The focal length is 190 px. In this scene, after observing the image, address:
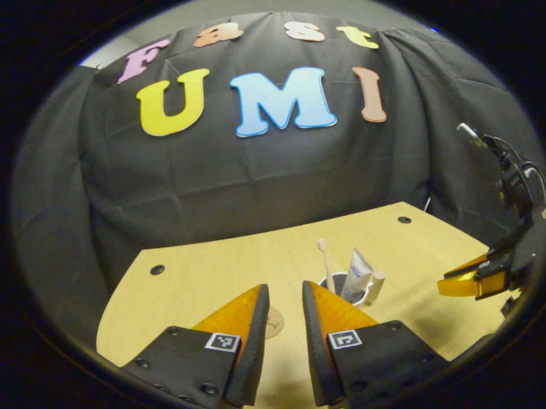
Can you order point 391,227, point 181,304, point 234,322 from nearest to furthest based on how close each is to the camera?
point 234,322 < point 181,304 < point 391,227

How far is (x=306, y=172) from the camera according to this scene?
707 millimetres

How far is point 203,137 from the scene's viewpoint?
64.1 centimetres

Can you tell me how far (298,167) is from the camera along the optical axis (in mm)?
700

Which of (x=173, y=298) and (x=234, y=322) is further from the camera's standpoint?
(x=173, y=298)

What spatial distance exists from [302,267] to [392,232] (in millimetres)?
364

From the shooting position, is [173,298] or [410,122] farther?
[410,122]

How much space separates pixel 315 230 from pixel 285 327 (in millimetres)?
423

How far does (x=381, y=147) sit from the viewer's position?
72.1 centimetres

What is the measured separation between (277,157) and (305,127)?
0.612 feet

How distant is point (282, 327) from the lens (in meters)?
0.285

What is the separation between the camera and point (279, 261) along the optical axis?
51.4cm

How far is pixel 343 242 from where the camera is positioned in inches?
21.79

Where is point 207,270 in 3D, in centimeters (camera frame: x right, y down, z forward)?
(-20.5, 23.2, 50.7)

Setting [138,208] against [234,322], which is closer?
[234,322]

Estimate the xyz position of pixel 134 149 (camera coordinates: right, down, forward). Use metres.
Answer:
(-0.619, -0.282, 0.601)

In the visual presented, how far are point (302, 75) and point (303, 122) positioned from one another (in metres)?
0.280

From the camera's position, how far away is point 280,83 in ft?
2.000

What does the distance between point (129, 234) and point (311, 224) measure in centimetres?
84.3

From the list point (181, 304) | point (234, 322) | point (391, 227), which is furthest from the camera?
point (391, 227)

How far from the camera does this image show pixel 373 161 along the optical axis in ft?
2.392

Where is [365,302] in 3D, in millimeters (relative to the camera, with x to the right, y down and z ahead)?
(203, 245, 308)

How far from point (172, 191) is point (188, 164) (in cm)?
14.2
